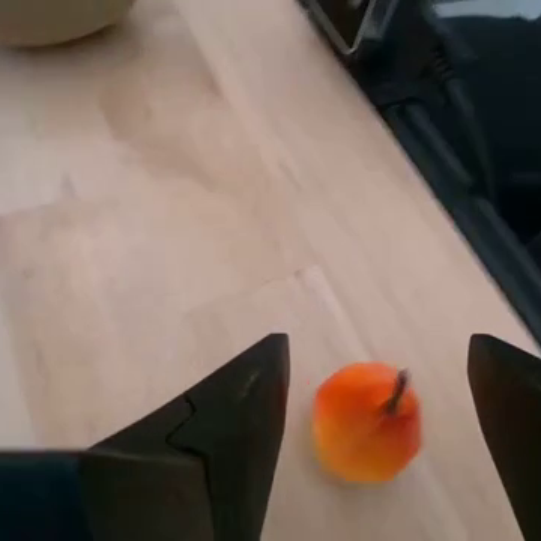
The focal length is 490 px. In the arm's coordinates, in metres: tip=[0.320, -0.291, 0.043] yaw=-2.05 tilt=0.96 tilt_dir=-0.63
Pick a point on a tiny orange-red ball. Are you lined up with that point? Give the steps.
Tiny orange-red ball: at (367, 424)
Spot straight below the gripper: (364, 386)
Error right in the picture ≈ 0.000 m
Error up in the picture ≈ -0.009 m
Picture right, in the arm's axes = (cos(yaw), sin(yaw)) = (cos(-2.05), sin(-2.05)) = (-0.461, -0.887)
Picture up, in the arm's axes = (-sin(yaw), cos(yaw)) = (0.887, -0.461)
Move = error right * picture right + error up * picture up = 0.000 * (-0.461, -0.887) + (-0.009) * (0.887, -0.461) = (-0.008, 0.004) m
New position = tip + move = (0.320, -0.291) + (-0.008, 0.004) = (0.312, -0.287) m
Distance to move = sqrt((-0.008)^2 + 0.004^2) = 0.009 m
Lined up (within 0.02 m)? 0.009 < 0.02, so yes
